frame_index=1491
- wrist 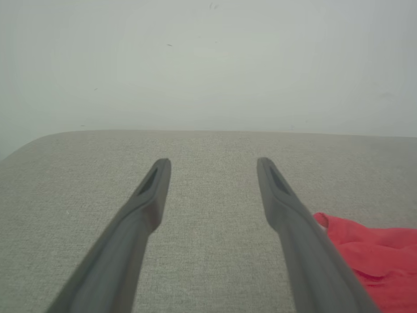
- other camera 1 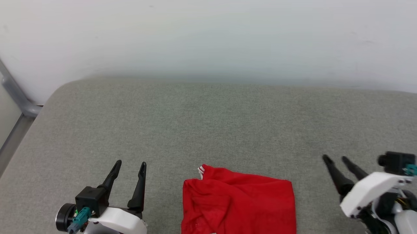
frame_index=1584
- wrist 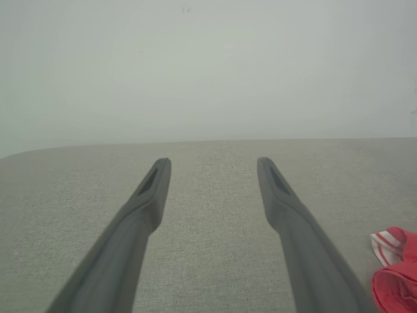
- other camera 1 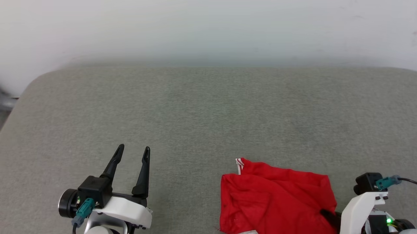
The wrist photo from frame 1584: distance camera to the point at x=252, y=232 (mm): 257
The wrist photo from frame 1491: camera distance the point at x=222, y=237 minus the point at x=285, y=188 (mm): 164
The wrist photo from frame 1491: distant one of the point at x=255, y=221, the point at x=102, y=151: point at x=102, y=151
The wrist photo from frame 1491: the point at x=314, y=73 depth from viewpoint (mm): 595
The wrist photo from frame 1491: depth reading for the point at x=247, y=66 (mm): 587
